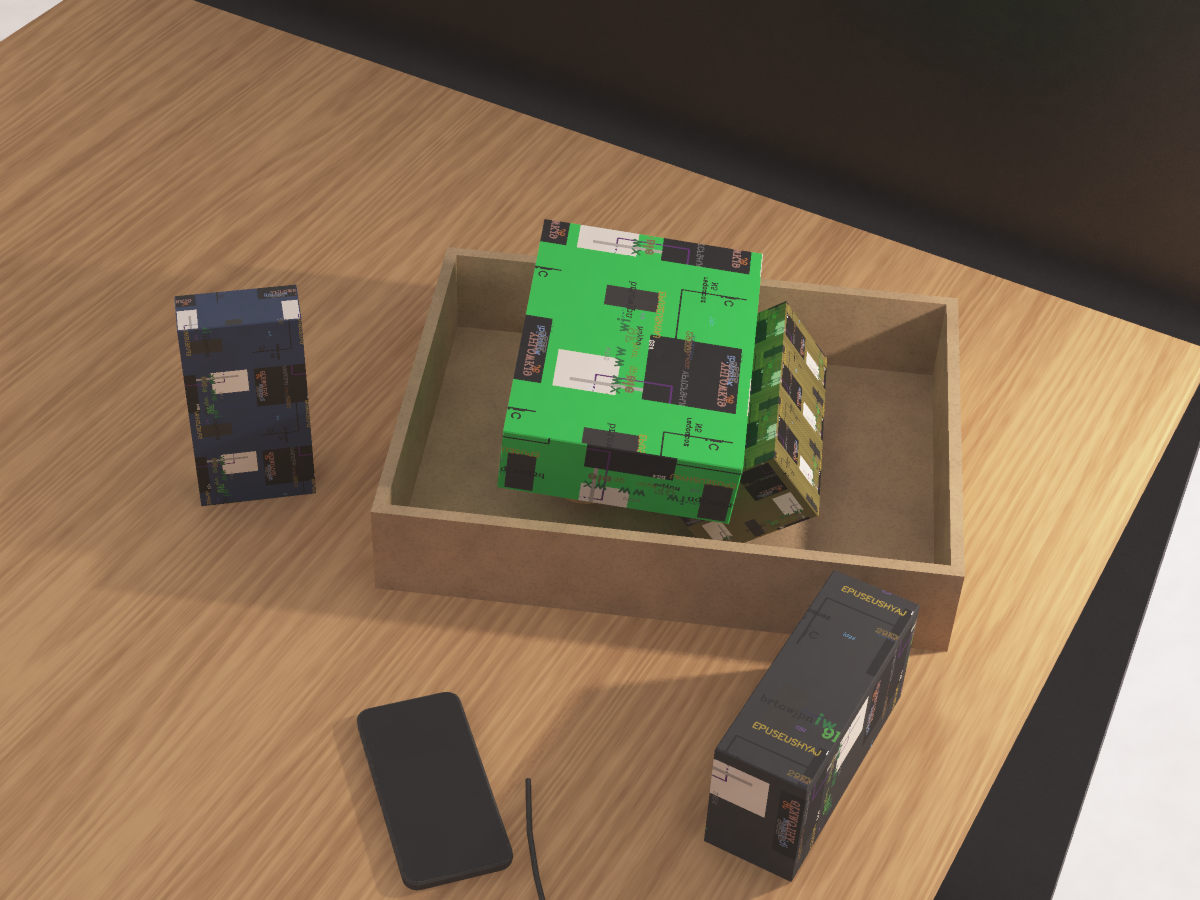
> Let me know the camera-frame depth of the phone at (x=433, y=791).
It's roughly 126 centimetres from the lens.
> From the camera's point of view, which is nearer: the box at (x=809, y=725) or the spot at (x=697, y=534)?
It looks like the box at (x=809, y=725) is nearer.
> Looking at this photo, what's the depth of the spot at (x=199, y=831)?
It's about 124 centimetres away.
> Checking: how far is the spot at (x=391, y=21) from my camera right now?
Around 191 centimetres.
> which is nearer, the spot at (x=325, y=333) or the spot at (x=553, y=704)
Looks like the spot at (x=553, y=704).
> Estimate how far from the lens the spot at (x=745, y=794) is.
Estimated at 120 centimetres.
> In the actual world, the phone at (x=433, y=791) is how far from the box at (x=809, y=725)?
Somewhere around 24 centimetres.
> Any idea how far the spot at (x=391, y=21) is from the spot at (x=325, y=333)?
Roughly 44 centimetres in a straight line.
